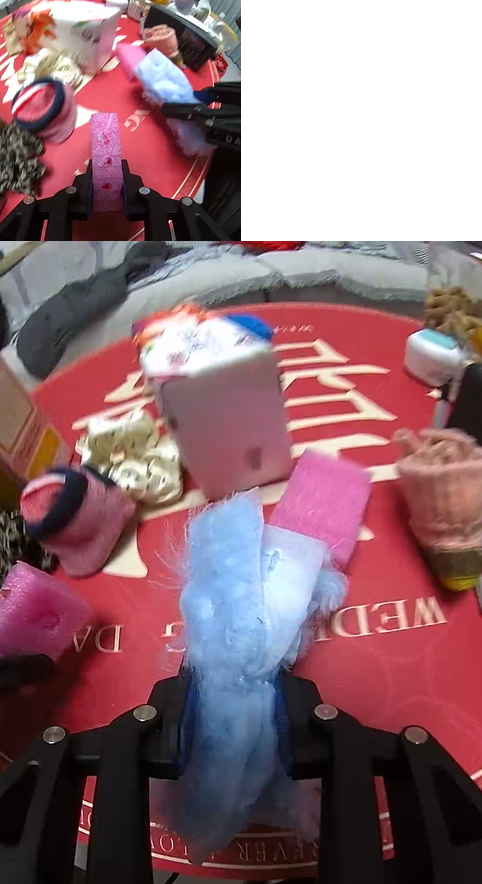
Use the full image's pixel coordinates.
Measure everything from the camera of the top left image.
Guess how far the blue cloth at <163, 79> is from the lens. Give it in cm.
14.2 centimetres.
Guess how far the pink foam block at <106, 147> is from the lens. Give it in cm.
9.0 centimetres.
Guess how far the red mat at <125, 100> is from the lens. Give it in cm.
19.7 centimetres.
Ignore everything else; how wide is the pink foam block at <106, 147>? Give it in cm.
1.9 centimetres.
